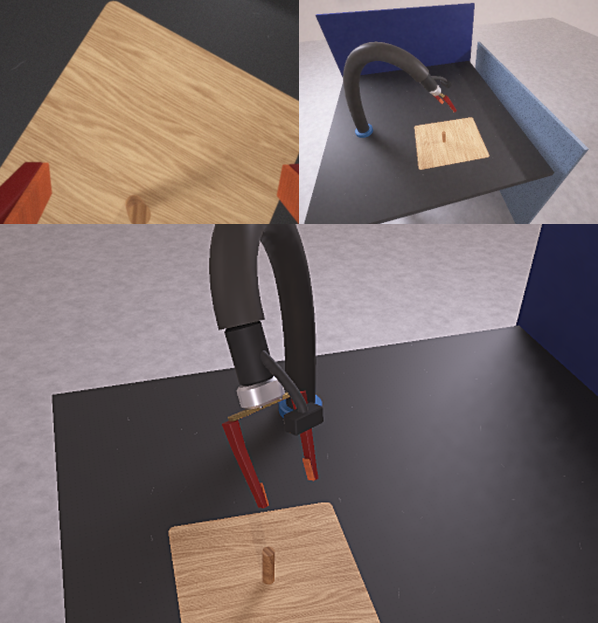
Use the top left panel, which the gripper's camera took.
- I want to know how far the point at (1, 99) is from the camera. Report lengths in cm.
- Along the camera's viewing axis, the point at (1, 99) is 30.7 cm out.
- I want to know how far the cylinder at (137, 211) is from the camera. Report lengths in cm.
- Along the camera's viewing axis, the cylinder at (137, 211) is 24.0 cm out.
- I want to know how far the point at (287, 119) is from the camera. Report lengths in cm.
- Along the camera's viewing axis, the point at (287, 119) is 34.5 cm out.
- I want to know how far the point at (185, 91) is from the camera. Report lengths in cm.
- Along the camera's viewing axis, the point at (185, 91) is 33.5 cm out.
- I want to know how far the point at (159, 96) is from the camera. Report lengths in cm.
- Along the camera's viewing axis, the point at (159, 96) is 33.0 cm out.
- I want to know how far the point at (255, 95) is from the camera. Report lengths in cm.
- Along the camera's viewing axis, the point at (255, 95) is 34.5 cm out.
